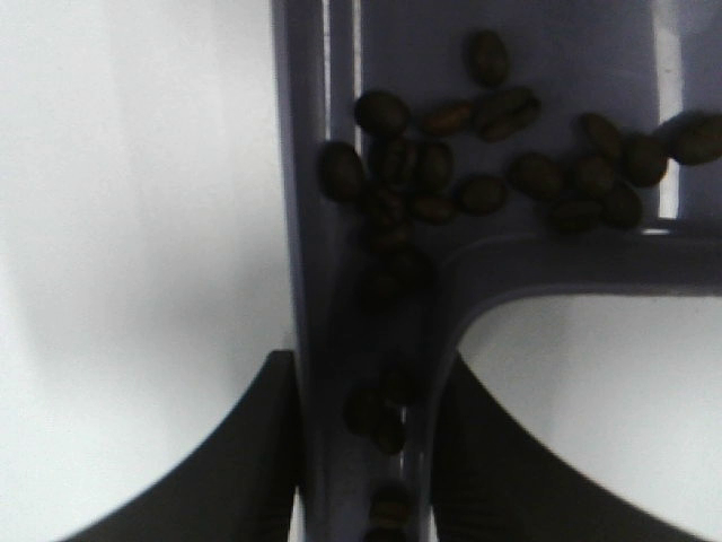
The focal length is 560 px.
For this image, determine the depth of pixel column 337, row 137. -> 0.105 m
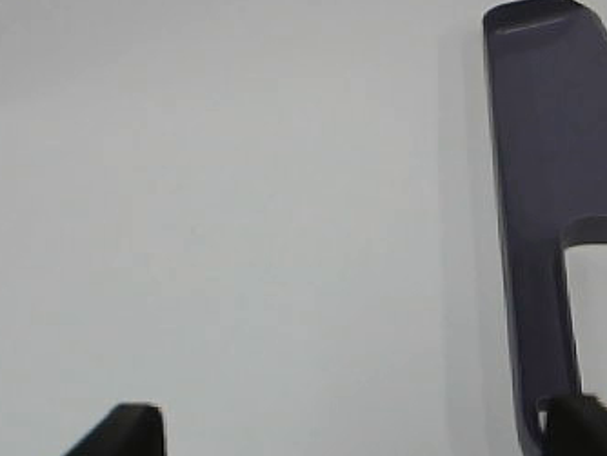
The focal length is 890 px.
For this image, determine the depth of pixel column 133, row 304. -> 0.448 m
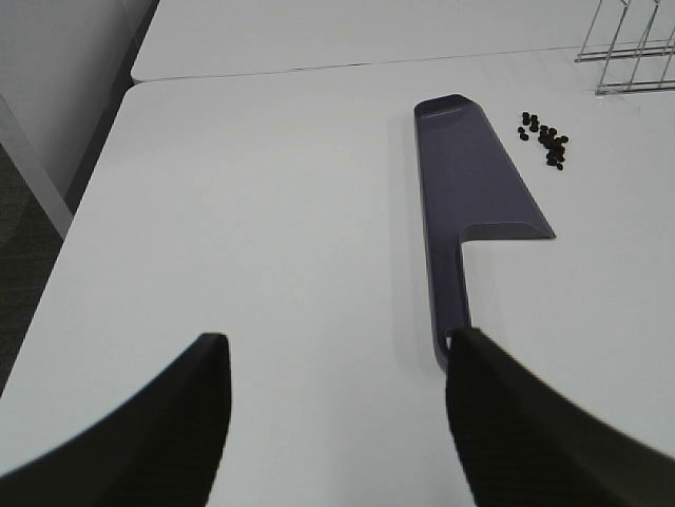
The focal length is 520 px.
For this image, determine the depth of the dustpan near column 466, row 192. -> 0.488 m
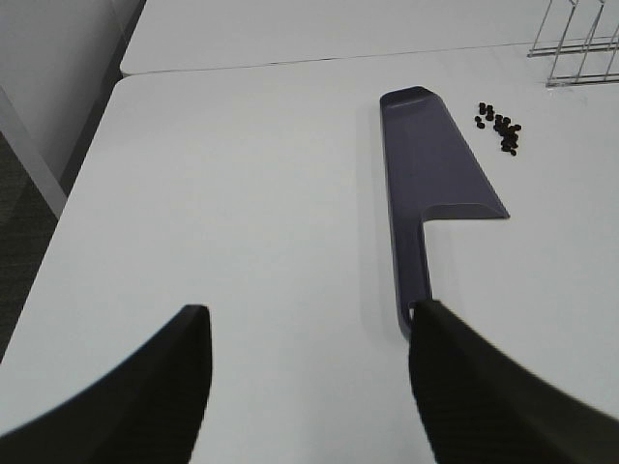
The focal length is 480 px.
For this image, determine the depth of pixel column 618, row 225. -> 0.437 m
